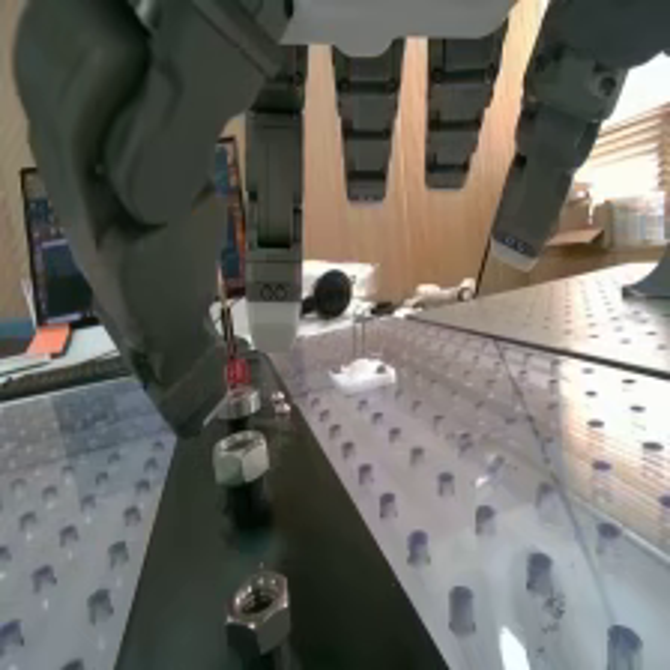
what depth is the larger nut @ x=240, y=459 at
5.6 in
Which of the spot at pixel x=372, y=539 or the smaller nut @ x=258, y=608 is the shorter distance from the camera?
The smaller nut @ x=258, y=608
